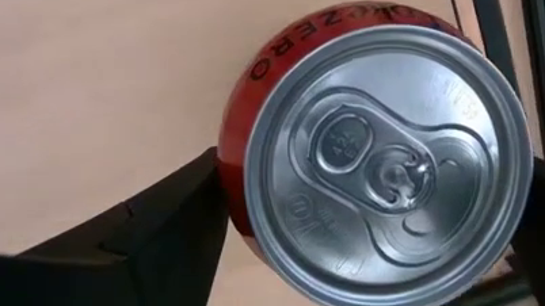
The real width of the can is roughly 6.2 cm.
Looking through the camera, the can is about 8.1 cm away.
